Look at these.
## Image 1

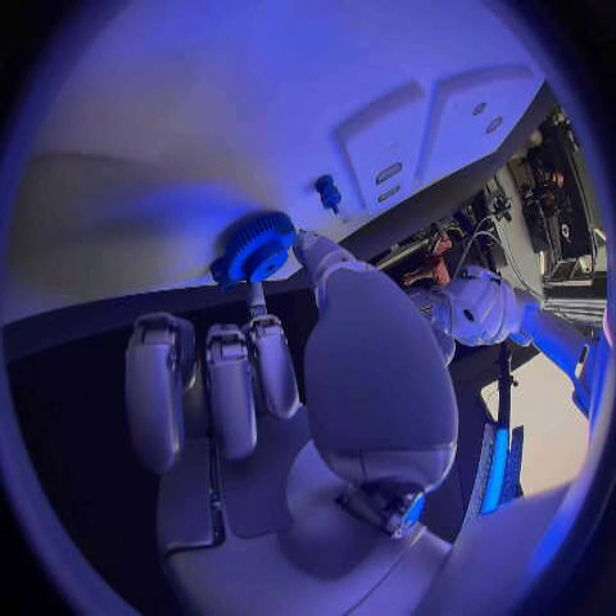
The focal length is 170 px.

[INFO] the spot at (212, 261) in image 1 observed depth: 5.2 in
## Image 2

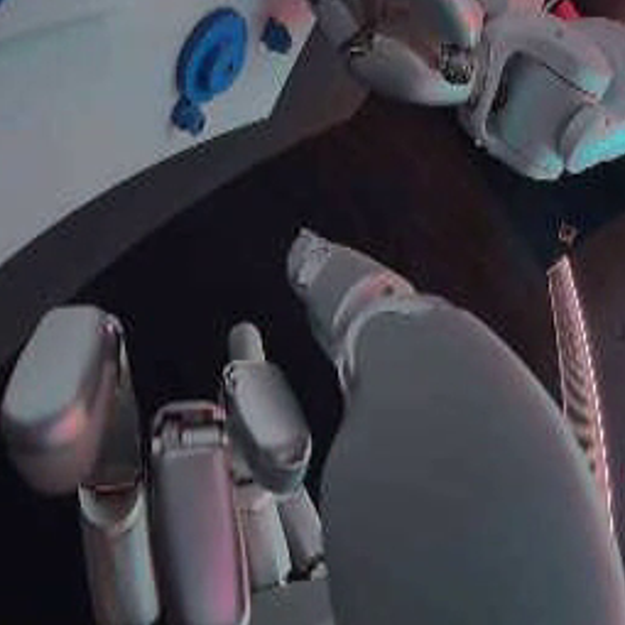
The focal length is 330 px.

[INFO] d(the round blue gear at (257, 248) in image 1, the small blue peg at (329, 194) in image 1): 2.3 in
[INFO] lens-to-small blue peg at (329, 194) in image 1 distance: 4.2 in
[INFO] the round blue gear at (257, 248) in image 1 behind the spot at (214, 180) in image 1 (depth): 1.9 in
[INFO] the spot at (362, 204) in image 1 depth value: 6.5 in
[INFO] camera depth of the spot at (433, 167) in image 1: 4.7 in
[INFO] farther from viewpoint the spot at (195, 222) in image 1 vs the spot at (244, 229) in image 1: The spot at (244, 229) in image 1
